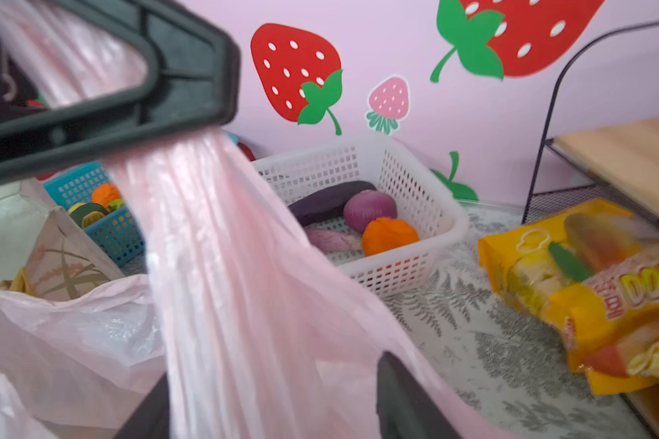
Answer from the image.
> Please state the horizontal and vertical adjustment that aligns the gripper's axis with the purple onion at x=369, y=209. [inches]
The in-plane displacement from the gripper axis to the purple onion at x=369, y=209 amounts to 4.7in to the right and 5.9in down.
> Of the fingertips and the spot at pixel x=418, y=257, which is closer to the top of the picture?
The spot at pixel x=418, y=257 is closer to the top edge than the fingertips.
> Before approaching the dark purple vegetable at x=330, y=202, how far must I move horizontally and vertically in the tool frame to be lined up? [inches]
To center the dark purple vegetable at x=330, y=202 on the tool axis, the gripper moves 3.0in to the right and 6.9in down.
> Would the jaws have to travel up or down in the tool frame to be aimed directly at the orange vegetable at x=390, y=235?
For pointing at the orange vegetable at x=390, y=235, the required vertical shift in gripper coordinates is down.
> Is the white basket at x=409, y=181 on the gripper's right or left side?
In this image, the white basket at x=409, y=181 sits on the gripper's right.
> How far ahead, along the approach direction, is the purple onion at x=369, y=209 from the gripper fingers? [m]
The forward offset of the purple onion at x=369, y=209 from the gripper's fingertips along the gripper's axis is 0.332m.
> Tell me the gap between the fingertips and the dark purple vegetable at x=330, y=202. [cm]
The separation between the fingertips and the dark purple vegetable at x=330, y=202 measures 43.8cm.
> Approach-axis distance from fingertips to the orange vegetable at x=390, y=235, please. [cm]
The remaining forward travel before the fingers are even with the orange vegetable at x=390, y=235 is 27.6cm.
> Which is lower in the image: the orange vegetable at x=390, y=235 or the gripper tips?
The gripper tips are lower in the image.
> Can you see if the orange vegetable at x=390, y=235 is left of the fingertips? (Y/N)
N.
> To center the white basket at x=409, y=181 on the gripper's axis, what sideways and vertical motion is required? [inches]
In the end effector's frame, pointing the fingers straight at the white basket at x=409, y=181 calls for a shift of 6.8in to the right and 4.6in down.
